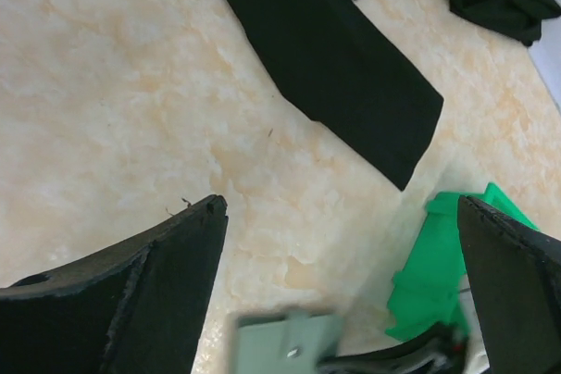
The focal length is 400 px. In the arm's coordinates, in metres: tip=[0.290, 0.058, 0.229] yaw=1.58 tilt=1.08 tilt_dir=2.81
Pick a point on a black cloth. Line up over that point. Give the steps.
Black cloth: pixel (343, 75)
Where the gripper would land: (201, 201)
Offset right in the picture ≈ 0.128 m
Offset up in the picture ≈ 0.126 m
Picture right, in the arm's axes = (cos(yaw), sin(yaw)) = (cos(1.58), sin(1.58)) = (-0.009, 1.000)
Picture up, in the arm's axes = (-sin(yaw), cos(yaw)) = (-1.000, -0.009)
Move = offset right × picture right + offset up × picture up = 0.128 × (-0.009, 1.000) + 0.126 × (-1.000, -0.009) = (-0.127, 0.127) m
Target = tip + move = (0.290, 0.058) + (-0.127, 0.127) = (0.163, 0.185) m
Length of the move = √((-0.127)² + 0.127²) = 0.180 m
Lined up to begin with (within 0.02 m)? 0.180 ≥ 0.02, so no
